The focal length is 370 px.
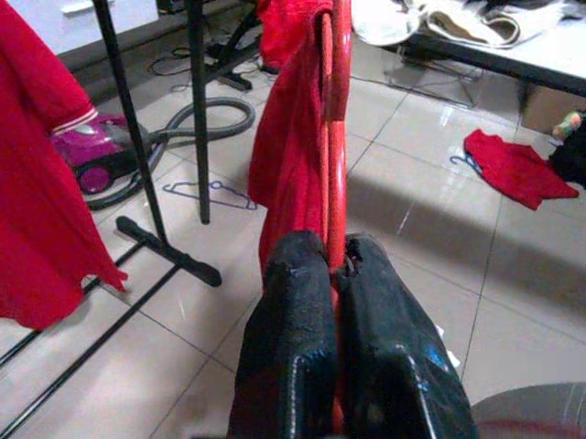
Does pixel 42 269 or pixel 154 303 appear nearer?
pixel 42 269

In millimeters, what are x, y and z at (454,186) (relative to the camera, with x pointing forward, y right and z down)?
(1351, 579, -120)

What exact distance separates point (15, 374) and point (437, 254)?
3.622 feet

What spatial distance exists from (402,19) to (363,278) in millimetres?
580

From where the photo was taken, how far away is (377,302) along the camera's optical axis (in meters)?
0.066

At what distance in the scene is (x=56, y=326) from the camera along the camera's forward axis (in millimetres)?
862

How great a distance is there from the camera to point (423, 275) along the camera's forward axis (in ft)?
3.554

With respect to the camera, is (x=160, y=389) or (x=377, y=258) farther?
(x=160, y=389)

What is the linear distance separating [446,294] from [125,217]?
0.930 meters

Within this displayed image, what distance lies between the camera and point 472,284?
1.075 metres

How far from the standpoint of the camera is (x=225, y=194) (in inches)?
47.01

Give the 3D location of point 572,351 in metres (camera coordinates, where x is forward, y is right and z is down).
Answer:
(0.958, 0.719, 0.345)

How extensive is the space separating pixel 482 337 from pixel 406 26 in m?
0.798

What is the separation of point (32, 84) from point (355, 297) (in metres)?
0.488

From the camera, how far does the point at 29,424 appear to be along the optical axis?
2.366ft

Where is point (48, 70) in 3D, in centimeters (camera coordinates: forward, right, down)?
(41.3, -27.6, -16.6)

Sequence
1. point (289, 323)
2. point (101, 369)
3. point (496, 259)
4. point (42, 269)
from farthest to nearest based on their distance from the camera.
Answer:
point (496, 259) → point (101, 369) → point (42, 269) → point (289, 323)

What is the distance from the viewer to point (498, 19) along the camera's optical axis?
0.538 metres

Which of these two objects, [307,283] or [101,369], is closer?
[307,283]

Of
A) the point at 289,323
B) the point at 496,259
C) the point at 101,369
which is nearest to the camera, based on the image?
the point at 289,323

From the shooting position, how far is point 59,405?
0.750 m

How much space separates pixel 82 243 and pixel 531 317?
1103 millimetres

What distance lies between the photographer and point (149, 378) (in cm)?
80.9
